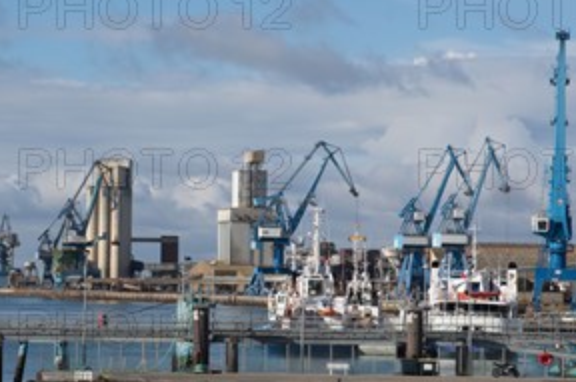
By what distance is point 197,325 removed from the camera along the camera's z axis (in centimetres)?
7718

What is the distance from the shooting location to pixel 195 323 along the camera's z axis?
78.2 meters

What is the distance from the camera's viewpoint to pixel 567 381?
7462 centimetres

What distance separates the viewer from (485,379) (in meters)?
75.4
